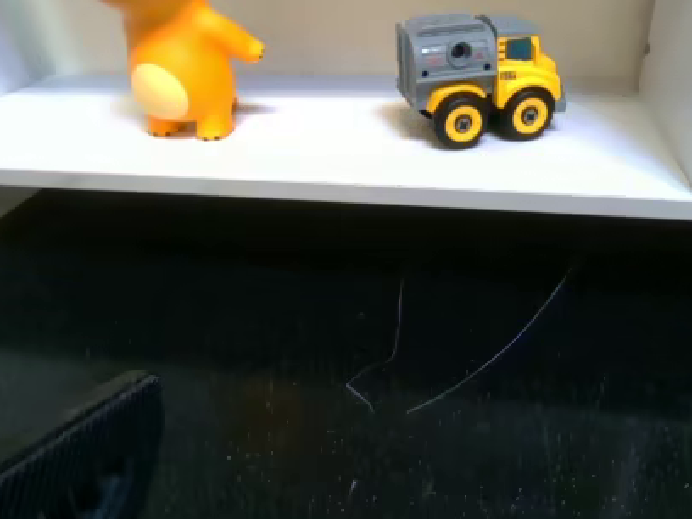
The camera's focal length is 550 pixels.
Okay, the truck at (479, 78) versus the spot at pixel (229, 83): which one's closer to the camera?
the truck at (479, 78)

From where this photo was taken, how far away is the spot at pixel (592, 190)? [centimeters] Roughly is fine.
about 28 centimeters

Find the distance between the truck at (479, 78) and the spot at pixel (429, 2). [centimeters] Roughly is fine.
about 14 centimeters

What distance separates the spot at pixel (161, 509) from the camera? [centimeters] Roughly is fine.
about 26 centimeters

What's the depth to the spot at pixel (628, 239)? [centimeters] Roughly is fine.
about 39 centimeters

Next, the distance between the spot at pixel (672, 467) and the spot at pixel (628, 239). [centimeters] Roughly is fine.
about 19 centimeters

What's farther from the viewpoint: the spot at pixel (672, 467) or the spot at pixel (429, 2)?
the spot at pixel (429, 2)

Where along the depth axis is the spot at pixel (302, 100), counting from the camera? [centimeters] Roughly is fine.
about 42 centimeters

